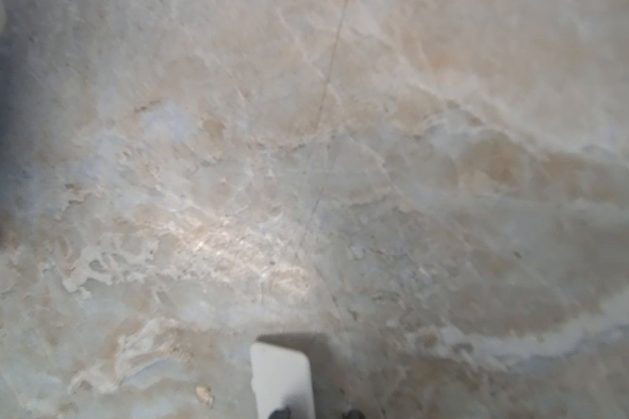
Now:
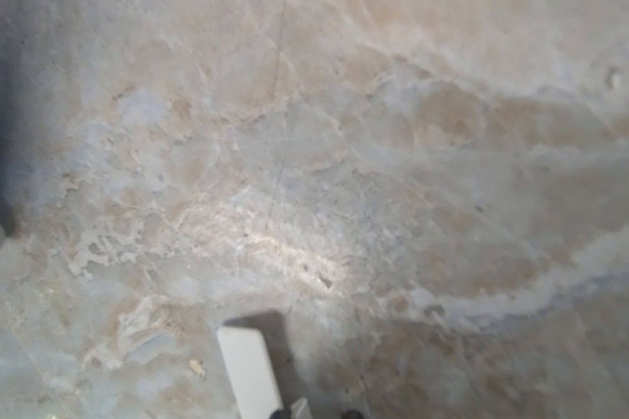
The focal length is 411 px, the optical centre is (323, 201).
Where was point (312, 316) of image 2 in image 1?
[336, 348]
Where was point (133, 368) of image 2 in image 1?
[129, 392]
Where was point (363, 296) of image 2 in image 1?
[391, 330]
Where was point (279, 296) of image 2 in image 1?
[303, 326]
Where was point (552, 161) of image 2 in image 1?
[591, 215]
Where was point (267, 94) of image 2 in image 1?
[310, 124]
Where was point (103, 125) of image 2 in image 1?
[120, 138]
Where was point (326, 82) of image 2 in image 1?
[374, 118]
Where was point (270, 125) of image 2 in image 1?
[311, 155]
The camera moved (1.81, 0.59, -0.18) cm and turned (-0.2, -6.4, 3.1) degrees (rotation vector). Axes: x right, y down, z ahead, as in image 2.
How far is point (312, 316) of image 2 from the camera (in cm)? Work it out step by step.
In image 1: (336, 348)
Lens distortion: small, but non-square pixels can throw off triangulation
Depth ≈ 9.6 cm
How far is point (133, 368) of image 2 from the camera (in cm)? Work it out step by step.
In image 1: (129, 392)
Lens distortion: small, but non-square pixels can throw off triangulation
Depth ≈ 12.0 cm
